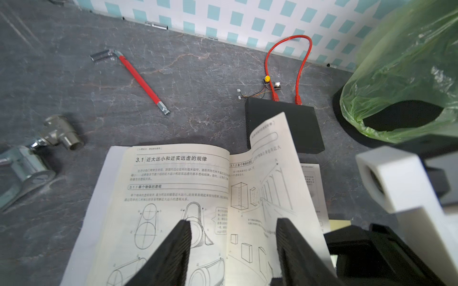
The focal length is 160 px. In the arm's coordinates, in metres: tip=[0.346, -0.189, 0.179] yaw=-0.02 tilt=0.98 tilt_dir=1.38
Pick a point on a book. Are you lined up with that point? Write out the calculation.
Book: at (159, 185)
Going straight down, the gripper lands at: (205, 229)
Offset right in the image ~ -0.072 m
Offset up in the image ~ 0.056 m
Image right, in the arm's axes = (cos(yaw), sin(yaw)) = (cos(-0.02), sin(-0.02)) = (1.000, -0.020)
Image up, in the arm's axes = (-sin(yaw), cos(yaw)) = (0.020, 1.000)
Move = offset right * image right + offset up * image up = -0.072 * (1.000, -0.020) + 0.056 * (0.020, 1.000) = (-0.071, 0.057) m
Target = tip + move = (0.346, -0.189) + (-0.071, 0.057) = (0.275, -0.132) m
Distance to move = sqrt((-0.071)**2 + 0.057**2) = 0.091 m
Lined up (within 0.02 m)? 0.091 >= 0.02, so no
